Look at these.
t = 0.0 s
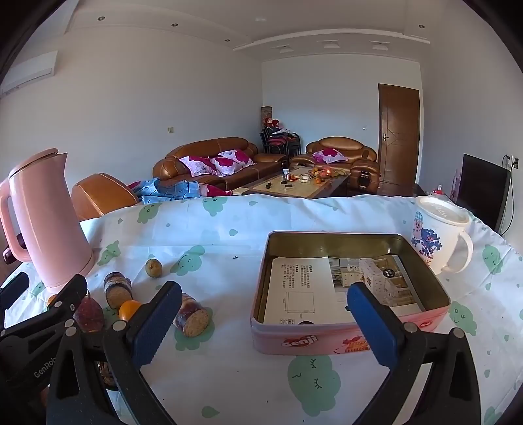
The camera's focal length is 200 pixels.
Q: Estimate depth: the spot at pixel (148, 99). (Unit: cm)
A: 197.6
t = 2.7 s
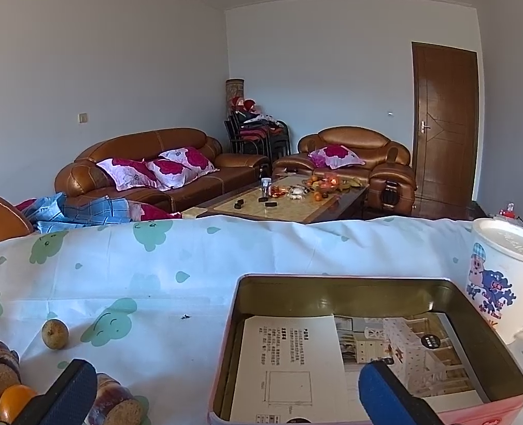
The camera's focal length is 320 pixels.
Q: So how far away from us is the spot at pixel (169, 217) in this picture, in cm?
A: 162.3
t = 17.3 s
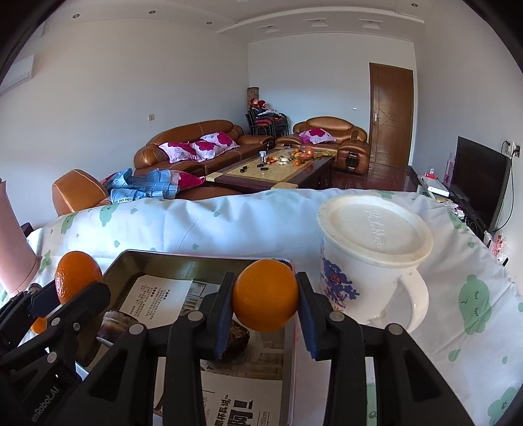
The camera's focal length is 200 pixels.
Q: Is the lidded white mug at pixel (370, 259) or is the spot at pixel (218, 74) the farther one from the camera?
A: spot at pixel (218, 74)
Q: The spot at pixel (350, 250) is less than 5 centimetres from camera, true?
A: no
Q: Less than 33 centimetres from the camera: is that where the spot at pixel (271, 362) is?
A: yes
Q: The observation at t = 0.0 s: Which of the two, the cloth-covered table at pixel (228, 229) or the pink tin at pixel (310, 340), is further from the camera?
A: cloth-covered table
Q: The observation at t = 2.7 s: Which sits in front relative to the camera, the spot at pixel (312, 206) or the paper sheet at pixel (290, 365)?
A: paper sheet at pixel (290, 365)
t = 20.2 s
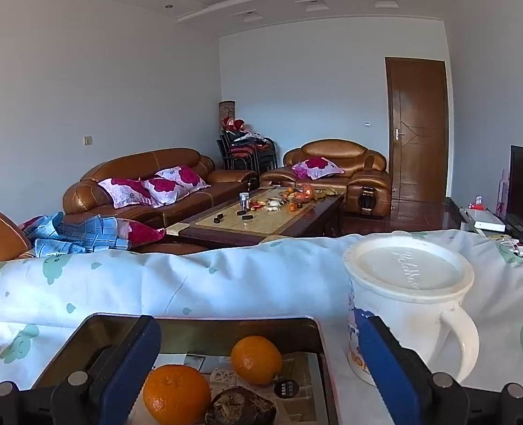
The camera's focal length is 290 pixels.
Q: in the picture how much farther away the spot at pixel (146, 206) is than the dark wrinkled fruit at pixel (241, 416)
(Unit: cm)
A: 208.9
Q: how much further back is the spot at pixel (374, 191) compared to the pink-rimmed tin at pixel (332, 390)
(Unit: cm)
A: 286.1
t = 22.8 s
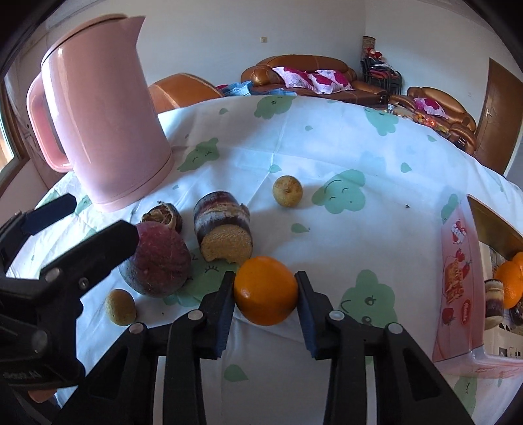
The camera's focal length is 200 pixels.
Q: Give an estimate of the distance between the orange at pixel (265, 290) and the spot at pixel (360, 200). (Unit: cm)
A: 13.4
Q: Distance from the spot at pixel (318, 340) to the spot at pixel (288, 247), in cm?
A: 9.2
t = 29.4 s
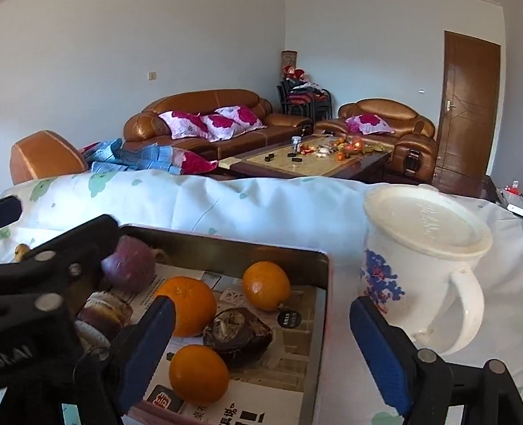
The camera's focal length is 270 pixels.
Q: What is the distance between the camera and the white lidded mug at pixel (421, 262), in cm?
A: 13.5
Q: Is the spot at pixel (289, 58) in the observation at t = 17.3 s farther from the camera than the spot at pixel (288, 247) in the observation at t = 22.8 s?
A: yes
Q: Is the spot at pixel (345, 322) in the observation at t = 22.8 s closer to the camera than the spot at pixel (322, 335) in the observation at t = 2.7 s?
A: yes
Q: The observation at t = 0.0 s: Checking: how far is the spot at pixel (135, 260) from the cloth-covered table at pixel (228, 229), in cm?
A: 17.6
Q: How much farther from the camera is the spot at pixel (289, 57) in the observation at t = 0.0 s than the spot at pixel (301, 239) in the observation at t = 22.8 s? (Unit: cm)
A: 316.9
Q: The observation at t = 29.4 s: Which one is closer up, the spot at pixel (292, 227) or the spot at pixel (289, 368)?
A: spot at pixel (289, 368)
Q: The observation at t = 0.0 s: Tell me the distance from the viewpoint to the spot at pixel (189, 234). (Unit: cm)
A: 32.3
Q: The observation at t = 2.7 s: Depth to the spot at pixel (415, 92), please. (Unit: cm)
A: 367.0
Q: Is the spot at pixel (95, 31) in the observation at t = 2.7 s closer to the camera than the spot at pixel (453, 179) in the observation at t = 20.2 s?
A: yes
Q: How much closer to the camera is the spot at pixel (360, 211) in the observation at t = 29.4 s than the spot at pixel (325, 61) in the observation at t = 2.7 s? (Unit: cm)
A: 371.8
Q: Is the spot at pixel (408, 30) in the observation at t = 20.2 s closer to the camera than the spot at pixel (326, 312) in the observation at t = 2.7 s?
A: no
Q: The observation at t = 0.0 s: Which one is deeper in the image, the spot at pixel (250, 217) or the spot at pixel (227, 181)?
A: spot at pixel (227, 181)
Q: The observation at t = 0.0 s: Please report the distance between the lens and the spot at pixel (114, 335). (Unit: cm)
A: 5.2
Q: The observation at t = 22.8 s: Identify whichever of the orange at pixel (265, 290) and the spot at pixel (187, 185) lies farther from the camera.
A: spot at pixel (187, 185)
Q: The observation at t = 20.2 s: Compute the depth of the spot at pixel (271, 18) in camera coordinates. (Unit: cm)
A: 366.6
